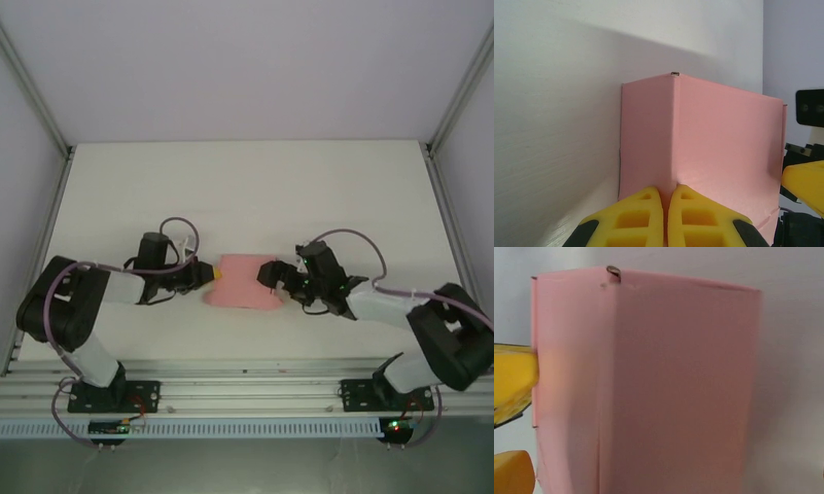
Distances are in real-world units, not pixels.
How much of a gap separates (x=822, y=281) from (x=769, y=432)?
0.06 metres

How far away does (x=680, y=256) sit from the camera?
143 mm

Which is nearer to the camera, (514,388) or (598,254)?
(514,388)

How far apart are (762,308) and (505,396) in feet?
0.46

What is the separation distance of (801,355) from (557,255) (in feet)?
0.71

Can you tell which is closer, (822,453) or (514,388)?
(822,453)

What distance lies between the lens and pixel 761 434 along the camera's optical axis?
120mm

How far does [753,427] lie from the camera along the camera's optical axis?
124 mm

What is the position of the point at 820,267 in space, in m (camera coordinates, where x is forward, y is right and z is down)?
(0.095, 0.054, -0.034)

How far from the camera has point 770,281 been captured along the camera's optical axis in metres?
0.11

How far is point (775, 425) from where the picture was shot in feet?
0.38

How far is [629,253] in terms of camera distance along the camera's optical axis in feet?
0.57

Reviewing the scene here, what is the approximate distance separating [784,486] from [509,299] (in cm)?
34.5

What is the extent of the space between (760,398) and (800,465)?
0.092ft

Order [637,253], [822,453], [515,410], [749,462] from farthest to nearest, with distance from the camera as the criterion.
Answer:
1. [515,410]
2. [637,253]
3. [749,462]
4. [822,453]

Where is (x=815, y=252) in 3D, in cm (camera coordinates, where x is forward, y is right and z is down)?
(9.6, 5.3, -4.0)

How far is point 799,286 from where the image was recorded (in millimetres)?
102

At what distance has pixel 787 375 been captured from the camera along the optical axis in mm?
109

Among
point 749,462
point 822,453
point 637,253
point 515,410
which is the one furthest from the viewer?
point 515,410

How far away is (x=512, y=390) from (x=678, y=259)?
11.5 centimetres

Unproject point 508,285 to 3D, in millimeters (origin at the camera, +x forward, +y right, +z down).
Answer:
(352, -174, -99)

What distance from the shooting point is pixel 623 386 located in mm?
68

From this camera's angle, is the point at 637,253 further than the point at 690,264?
Yes
